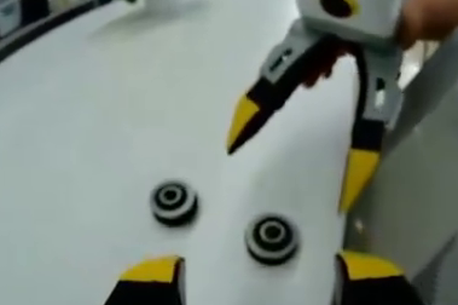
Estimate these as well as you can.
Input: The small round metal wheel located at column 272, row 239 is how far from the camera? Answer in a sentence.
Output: The small round metal wheel located at column 272, row 239 sits 8 in from the camera.
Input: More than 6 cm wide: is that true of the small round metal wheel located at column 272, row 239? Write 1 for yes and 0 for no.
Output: 0
